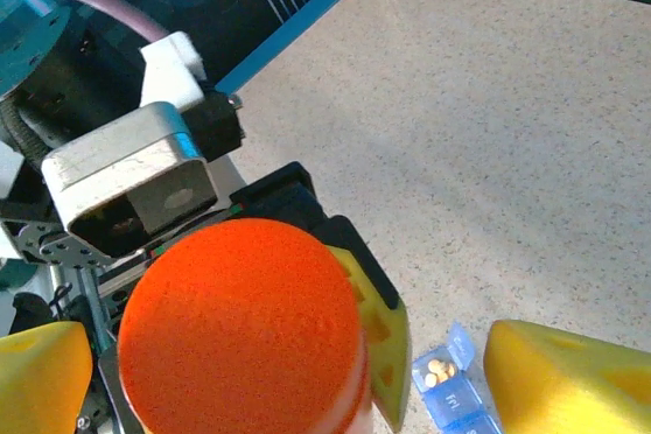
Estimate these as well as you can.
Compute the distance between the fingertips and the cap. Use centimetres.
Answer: 1.5 cm
